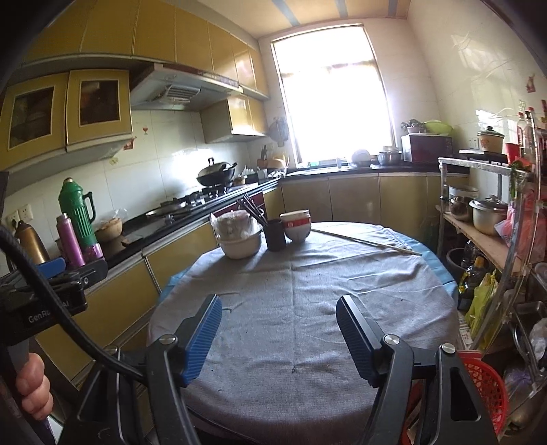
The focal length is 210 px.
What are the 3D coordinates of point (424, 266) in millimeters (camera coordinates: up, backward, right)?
(-66, -454, 389)

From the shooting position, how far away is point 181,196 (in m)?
1.504

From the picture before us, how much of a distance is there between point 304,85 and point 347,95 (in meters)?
0.507

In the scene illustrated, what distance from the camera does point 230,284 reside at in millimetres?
602

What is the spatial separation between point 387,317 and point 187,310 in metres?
0.483

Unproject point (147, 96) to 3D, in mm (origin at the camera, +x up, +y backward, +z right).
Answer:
(952, -934, -847)

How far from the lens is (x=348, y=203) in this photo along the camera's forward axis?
166.9cm

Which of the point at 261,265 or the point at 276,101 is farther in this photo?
the point at 276,101

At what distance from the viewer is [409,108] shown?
5.038 ft

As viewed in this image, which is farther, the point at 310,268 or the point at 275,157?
the point at 275,157

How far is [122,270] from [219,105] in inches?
62.67

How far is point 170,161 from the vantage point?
1373mm

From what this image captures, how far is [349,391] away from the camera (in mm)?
242

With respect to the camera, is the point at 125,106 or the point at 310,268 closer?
the point at 310,268

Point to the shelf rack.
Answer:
[485,240]

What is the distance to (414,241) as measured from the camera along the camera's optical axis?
62.2 centimetres

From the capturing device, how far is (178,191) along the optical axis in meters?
1.473

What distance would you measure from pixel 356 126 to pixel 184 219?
200.1cm
